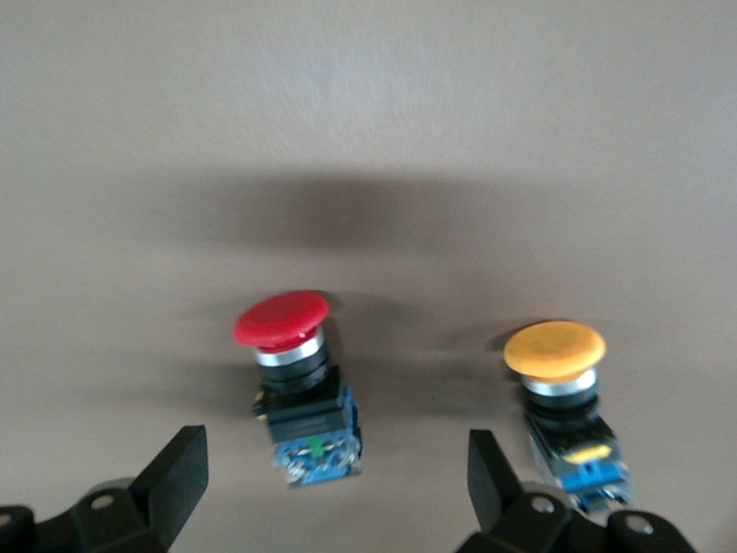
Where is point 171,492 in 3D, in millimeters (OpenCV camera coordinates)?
(-55, 59, 122)

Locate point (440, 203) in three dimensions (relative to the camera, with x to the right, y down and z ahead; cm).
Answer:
(2.9, -3.1, 18.5)

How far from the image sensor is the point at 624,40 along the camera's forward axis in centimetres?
16.8

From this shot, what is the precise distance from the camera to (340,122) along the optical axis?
175 millimetres

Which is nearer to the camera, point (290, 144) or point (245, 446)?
point (290, 144)

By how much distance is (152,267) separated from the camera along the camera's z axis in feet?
0.630

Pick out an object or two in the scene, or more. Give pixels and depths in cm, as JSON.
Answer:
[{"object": "orange cap", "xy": [555, 348], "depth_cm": 18.3}]

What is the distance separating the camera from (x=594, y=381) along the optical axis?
182mm

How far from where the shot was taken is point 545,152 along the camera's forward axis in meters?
0.179

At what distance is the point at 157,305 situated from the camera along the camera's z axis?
0.197 m

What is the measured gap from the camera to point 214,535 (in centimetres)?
23.4

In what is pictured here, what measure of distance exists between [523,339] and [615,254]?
0.054 metres

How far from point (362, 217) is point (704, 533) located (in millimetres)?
248

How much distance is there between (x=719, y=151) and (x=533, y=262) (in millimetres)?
85

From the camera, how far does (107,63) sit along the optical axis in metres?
0.168

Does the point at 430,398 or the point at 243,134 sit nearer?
the point at 243,134

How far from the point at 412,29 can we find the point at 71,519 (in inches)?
7.20

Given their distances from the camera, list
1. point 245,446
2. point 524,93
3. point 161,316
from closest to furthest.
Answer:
1. point 524,93
2. point 161,316
3. point 245,446
